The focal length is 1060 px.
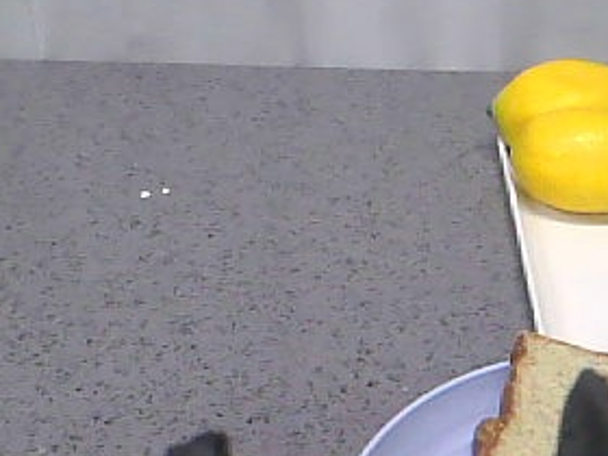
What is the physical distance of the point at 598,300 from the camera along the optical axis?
523 millimetres

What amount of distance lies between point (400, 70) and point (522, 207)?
0.200m

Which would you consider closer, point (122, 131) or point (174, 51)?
point (122, 131)

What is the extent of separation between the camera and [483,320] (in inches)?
20.24

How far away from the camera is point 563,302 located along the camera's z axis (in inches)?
20.64

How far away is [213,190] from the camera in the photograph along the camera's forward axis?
0.624 metres

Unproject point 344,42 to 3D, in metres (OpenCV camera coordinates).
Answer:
(0.029, -0.131, 0.757)

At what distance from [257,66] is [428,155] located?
0.558ft

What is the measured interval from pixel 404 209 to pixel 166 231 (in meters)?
0.133

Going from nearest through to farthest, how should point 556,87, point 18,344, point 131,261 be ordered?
point 18,344, point 131,261, point 556,87

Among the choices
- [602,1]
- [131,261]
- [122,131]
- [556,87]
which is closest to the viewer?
[131,261]

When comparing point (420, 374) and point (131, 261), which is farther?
point (131, 261)

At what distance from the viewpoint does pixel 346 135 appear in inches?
26.74

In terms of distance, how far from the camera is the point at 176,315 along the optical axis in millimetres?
524

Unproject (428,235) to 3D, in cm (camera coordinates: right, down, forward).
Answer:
(6.8, 0.4, 58.0)

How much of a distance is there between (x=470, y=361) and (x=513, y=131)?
177 millimetres

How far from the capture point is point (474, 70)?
0.762 m

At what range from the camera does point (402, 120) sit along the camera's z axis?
2.292ft

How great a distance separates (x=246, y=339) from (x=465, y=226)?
0.150 metres

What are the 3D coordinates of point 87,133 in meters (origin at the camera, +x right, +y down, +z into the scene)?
(-0.133, -0.058, 0.685)

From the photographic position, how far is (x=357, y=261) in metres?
0.560

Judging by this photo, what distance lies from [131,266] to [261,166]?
121 millimetres

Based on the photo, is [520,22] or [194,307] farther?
[520,22]
